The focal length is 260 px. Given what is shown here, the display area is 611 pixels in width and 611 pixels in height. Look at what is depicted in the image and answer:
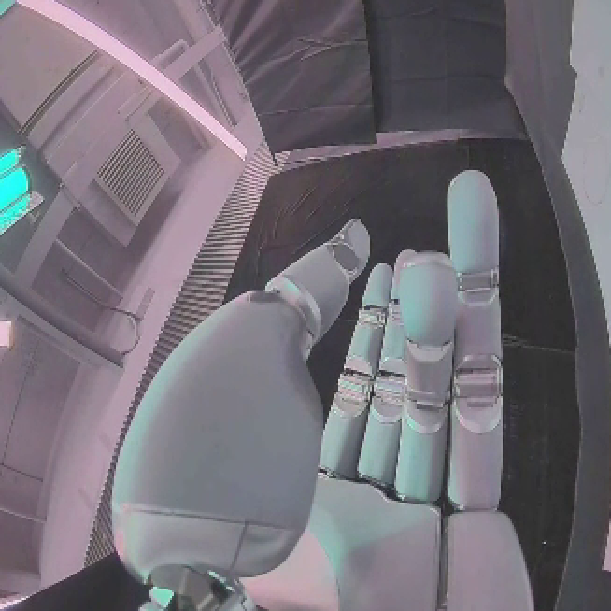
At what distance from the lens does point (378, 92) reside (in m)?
1.075

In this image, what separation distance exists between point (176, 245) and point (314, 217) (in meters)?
1.003

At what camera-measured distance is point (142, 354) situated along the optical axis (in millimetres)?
1251

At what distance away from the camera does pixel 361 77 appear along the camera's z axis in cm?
99.2

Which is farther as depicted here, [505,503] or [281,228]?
[281,228]

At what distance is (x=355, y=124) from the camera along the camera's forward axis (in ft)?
3.798

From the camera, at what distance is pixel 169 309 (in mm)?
1280

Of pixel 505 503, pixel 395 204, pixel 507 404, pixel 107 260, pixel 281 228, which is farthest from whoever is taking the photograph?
pixel 107 260

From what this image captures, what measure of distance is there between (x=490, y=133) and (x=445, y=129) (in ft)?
0.757

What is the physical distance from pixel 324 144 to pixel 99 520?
197.9cm

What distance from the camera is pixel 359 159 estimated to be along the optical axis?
3.869 ft

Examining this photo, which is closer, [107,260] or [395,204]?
[395,204]

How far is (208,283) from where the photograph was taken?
121.8cm

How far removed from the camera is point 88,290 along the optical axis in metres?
1.455

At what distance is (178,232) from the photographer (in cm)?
162.9

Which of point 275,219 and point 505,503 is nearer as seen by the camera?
point 505,503

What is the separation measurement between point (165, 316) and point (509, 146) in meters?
1.861

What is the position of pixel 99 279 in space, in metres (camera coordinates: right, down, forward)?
(-1.518, -0.184, 1.522)

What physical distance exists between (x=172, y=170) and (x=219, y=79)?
3.745 feet

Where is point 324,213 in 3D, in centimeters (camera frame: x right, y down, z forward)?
(8.1, -32.3, 109.0)

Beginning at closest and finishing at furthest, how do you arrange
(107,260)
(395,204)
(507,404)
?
(507,404) < (395,204) < (107,260)

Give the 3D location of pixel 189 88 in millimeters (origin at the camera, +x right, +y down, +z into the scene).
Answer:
(-1053, -1609, 1901)

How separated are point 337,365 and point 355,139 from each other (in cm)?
97.6
